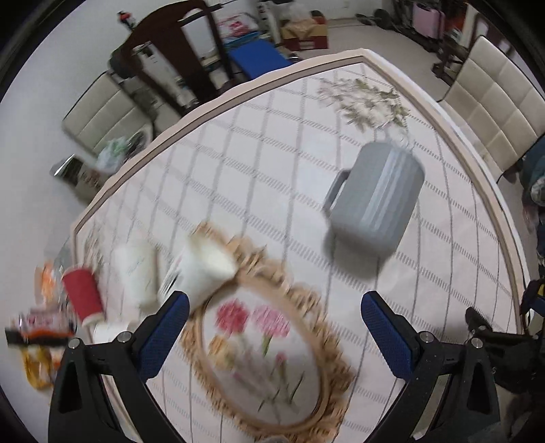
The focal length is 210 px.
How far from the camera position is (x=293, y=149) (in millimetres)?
281

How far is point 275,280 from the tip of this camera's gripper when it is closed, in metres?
0.120

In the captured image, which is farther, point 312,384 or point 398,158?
point 312,384

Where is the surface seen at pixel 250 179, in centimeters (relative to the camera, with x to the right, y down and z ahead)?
(-3.2, -7.2, 28.4)

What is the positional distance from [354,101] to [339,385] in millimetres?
419

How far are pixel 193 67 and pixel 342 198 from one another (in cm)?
91.1

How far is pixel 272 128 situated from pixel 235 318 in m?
0.278

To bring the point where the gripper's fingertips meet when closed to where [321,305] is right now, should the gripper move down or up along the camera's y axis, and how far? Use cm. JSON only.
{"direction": "down", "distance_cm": 5.3}

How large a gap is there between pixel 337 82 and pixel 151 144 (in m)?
0.383

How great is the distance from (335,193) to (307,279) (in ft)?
0.367

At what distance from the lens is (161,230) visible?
301 mm

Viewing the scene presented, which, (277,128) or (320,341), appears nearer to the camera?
(320,341)

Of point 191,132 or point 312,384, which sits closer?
point 312,384

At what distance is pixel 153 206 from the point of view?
31.6 cm

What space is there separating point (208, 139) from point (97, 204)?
333 millimetres

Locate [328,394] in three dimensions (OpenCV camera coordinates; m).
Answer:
(0.070, 0.208, 0.200)

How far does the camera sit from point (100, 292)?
1.026 feet

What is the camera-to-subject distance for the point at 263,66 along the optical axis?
1017mm

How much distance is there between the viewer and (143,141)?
809 mm

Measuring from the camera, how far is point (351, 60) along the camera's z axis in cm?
30.4

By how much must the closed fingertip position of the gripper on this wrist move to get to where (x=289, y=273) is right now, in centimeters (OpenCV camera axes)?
(1.9, 1.6, 11.6)

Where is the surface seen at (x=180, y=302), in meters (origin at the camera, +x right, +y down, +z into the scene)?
(-0.052, 0.040, 0.104)

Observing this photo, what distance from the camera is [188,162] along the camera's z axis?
12.54 inches

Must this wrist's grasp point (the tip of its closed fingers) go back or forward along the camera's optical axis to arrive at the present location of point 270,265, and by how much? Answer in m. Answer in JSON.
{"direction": "forward", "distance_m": 0.122}

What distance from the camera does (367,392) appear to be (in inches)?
7.41

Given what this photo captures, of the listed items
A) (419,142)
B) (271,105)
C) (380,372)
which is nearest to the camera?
(380,372)

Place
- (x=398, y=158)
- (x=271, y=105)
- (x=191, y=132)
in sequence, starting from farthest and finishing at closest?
(x=191, y=132) → (x=271, y=105) → (x=398, y=158)
